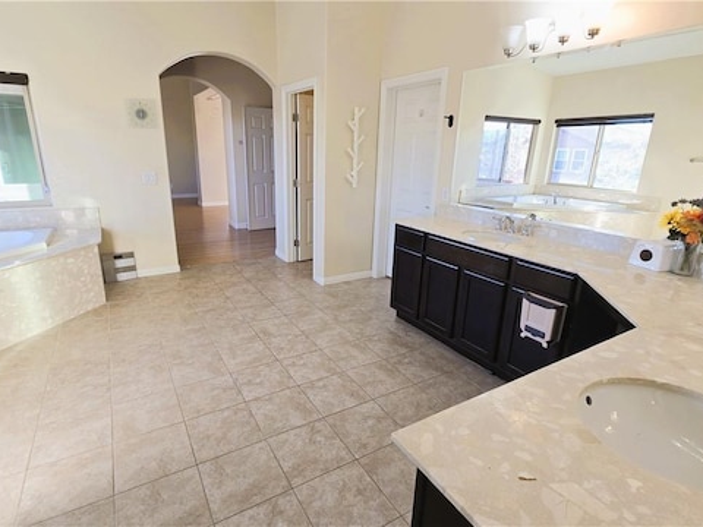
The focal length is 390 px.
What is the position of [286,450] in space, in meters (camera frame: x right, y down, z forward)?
(-0.33, 0.94, 1.96)

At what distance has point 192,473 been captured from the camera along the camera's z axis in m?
1.79

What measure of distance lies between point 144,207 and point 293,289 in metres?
1.88

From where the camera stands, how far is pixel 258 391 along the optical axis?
2420 millimetres

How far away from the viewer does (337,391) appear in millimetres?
2443

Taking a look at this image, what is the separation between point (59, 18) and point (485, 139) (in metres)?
3.94

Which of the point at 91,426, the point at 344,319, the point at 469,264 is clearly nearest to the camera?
the point at 91,426

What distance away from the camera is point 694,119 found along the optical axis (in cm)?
206

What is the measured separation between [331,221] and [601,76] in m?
2.57

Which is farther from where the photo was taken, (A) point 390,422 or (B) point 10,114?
(B) point 10,114

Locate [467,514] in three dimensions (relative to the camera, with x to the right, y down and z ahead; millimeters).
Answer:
(204, 443, 701)

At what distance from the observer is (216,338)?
10.00 ft

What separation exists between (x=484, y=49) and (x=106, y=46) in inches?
137

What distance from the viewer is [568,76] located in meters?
2.57

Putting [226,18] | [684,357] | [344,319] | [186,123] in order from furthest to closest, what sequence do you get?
[186,123] > [226,18] > [344,319] > [684,357]

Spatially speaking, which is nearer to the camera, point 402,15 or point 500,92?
point 500,92

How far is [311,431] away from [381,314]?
1645 mm

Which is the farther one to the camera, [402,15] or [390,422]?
[402,15]

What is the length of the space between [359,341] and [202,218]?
5568 mm

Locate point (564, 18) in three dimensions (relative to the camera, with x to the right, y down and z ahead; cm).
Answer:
(132, -152, 249)

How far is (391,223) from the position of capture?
4390 millimetres

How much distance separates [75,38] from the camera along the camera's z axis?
141 inches

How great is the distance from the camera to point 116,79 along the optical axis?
382 cm
